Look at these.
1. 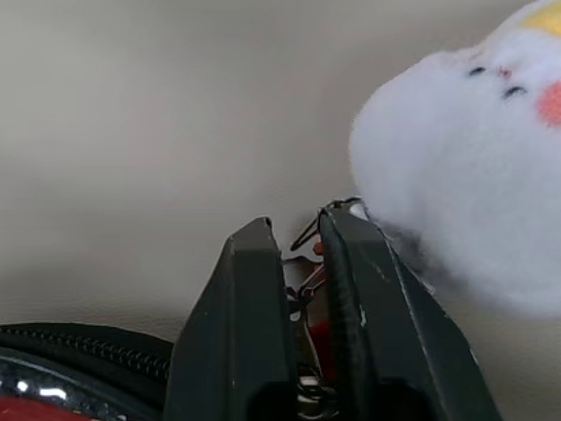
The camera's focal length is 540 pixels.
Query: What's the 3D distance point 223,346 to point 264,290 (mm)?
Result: 11
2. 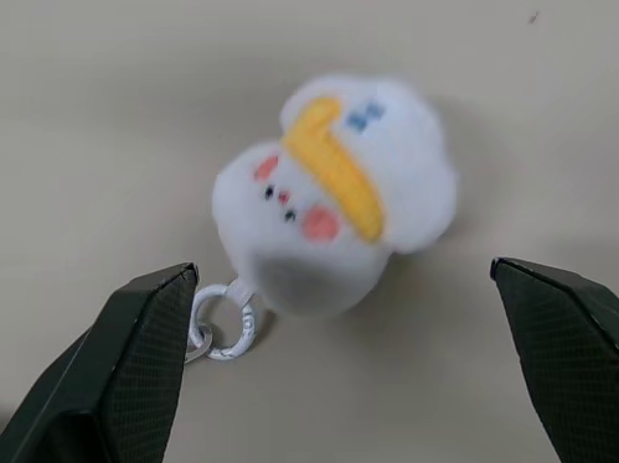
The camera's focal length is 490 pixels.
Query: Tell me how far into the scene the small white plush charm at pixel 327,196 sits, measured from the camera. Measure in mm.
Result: 121
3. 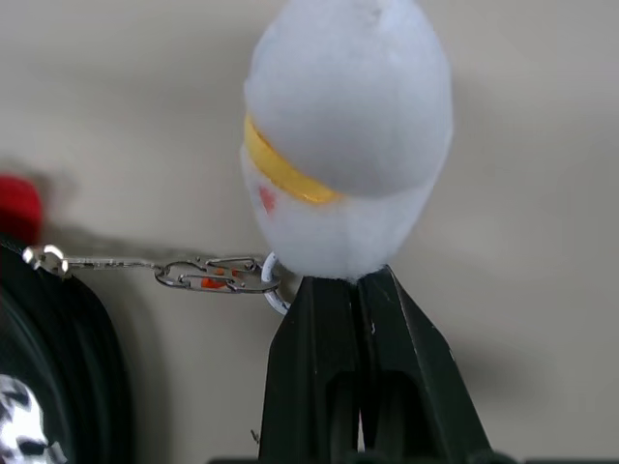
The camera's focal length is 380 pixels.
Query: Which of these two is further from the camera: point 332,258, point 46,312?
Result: point 46,312
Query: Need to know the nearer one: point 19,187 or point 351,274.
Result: point 351,274
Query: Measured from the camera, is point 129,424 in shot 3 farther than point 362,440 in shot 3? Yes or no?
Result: Yes.
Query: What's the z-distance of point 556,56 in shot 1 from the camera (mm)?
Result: 83
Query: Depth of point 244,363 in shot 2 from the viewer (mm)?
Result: 147
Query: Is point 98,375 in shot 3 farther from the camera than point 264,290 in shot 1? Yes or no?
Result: Yes.
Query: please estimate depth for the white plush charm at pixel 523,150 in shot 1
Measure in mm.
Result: 80
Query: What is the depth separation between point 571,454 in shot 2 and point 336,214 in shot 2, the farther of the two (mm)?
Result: 43
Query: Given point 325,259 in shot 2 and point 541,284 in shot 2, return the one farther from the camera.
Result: point 325,259 in shot 2
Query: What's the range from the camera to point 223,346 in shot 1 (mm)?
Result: 65
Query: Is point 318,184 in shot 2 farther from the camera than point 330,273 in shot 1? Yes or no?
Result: Yes.
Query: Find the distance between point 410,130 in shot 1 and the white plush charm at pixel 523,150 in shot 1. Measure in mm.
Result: 17
